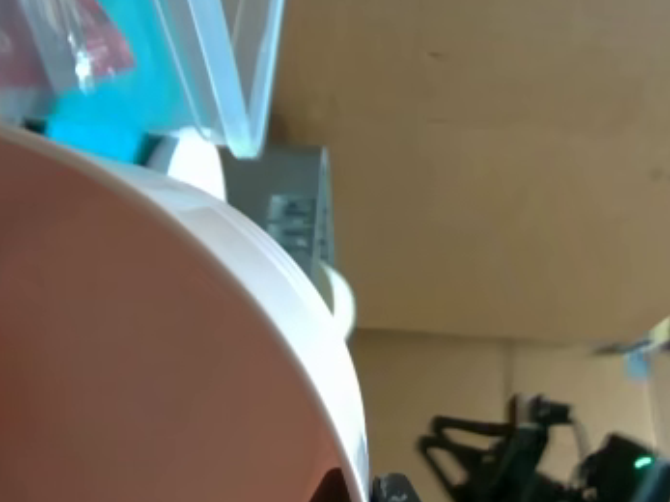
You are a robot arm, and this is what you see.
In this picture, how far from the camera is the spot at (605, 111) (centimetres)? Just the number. 65
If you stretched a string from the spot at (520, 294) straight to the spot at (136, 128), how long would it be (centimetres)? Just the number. 84
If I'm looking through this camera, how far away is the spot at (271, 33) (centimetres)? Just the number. 25
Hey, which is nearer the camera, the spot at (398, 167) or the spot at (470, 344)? spot at (398, 167)
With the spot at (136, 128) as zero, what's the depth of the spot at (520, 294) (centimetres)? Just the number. 70
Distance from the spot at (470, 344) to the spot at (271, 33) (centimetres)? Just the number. 113
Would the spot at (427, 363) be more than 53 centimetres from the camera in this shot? yep
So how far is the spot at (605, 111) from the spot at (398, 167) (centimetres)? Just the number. 25
